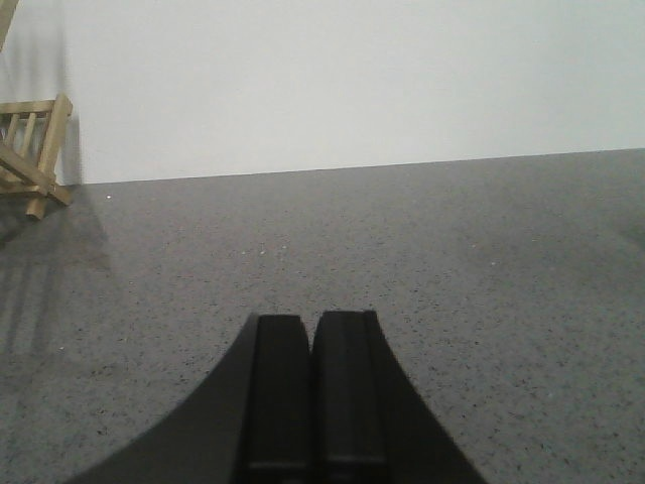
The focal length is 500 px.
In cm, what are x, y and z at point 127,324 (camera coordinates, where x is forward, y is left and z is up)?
(35.2, 13.0, -7.3)

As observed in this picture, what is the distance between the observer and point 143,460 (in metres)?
0.065

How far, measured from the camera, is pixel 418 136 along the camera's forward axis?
68.0cm

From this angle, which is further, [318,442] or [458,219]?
[458,219]

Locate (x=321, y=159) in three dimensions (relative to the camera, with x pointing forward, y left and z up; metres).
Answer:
(0.691, -0.014, 0.085)

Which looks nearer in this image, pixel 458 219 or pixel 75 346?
pixel 75 346

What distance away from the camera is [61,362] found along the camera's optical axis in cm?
31.6

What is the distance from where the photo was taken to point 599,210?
497 mm

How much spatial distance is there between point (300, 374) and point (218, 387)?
0.050 ft

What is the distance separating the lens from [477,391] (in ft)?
0.883

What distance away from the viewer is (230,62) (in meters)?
0.644

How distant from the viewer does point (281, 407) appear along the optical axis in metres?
0.083

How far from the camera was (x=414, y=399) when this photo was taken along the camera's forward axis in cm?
8.4

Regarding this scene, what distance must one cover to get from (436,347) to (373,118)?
42.4 cm

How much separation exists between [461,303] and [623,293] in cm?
11.3

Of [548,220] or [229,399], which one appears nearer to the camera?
[229,399]

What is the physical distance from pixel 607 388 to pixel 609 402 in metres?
0.011

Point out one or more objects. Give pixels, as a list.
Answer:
- wooden rack (30, 151)
